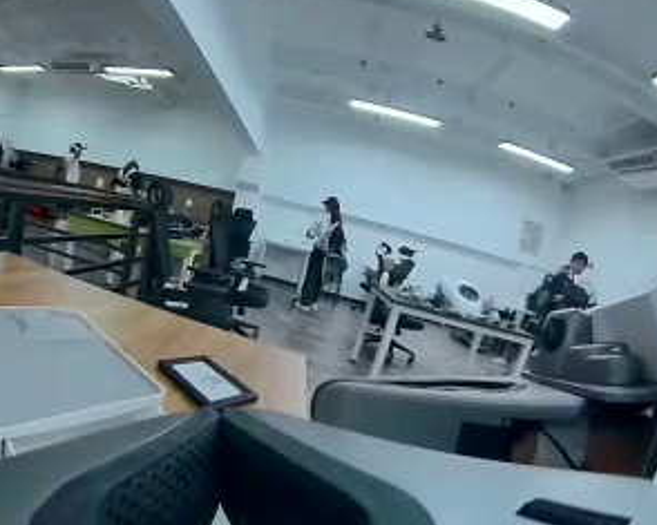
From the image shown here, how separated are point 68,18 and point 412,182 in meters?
5.942

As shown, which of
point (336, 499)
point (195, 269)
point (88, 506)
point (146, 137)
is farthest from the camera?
point (146, 137)

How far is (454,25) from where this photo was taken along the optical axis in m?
3.384

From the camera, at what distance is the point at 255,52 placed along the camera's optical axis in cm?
360.8

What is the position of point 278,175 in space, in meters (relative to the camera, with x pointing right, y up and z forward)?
(-0.804, 1.476, 5.591)

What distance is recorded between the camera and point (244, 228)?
541.2 centimetres

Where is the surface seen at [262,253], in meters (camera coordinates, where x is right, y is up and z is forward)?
(-1.092, 0.151, 5.649)

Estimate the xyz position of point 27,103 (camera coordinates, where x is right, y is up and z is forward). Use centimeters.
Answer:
(-511.5, 293.0, 406.0)

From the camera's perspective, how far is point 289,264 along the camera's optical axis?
5.679m

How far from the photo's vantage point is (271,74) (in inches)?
186.99

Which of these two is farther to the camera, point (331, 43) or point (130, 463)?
point (331, 43)

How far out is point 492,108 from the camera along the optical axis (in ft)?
17.095

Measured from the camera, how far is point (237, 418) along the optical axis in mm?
94

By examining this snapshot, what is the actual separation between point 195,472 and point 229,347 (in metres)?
0.721

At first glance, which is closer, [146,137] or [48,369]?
[48,369]

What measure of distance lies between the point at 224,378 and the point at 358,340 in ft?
9.509

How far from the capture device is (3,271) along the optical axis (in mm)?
639

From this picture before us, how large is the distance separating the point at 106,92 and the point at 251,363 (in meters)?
6.249

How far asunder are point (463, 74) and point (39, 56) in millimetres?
6787

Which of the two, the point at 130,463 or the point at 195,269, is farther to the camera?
the point at 195,269

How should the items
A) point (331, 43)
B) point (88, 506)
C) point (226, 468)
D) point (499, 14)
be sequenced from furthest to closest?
point (331, 43)
point (499, 14)
point (226, 468)
point (88, 506)

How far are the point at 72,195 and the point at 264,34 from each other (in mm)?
3631

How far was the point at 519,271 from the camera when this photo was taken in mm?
6479
